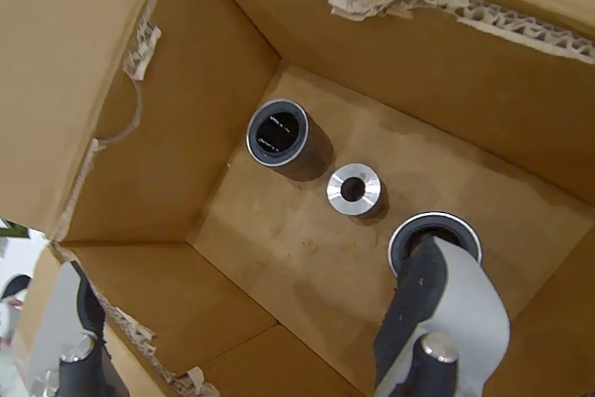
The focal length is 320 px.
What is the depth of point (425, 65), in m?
0.167
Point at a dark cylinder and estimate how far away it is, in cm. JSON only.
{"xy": [283, 137], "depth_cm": 26.6}
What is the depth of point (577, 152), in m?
0.152
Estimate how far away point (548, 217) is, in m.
0.214
